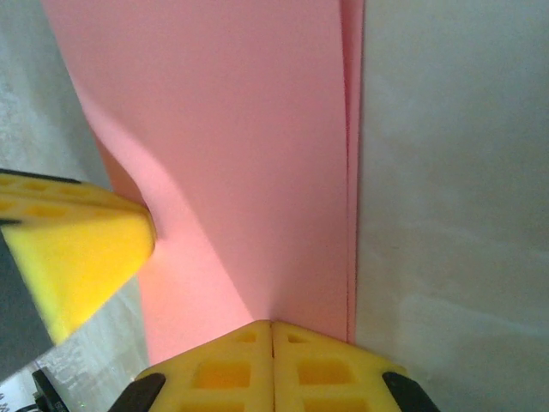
Operator: Assess if the spot at (105,30) is at a larger distance from the camera than the spot at (306,243).
Robot: Yes
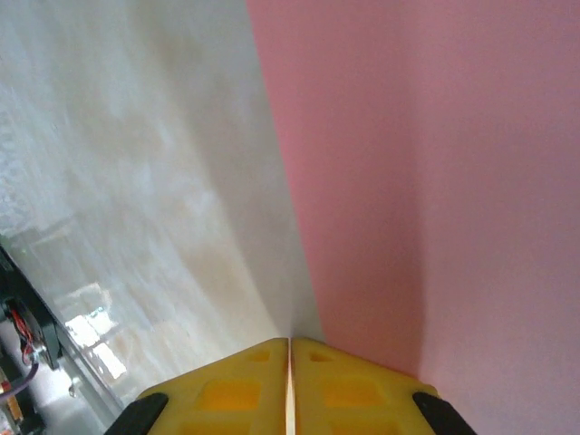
Operator: Assess if the spot at (68,50) is at a larger distance from the camera than the spot at (333,275).
Robot: Yes
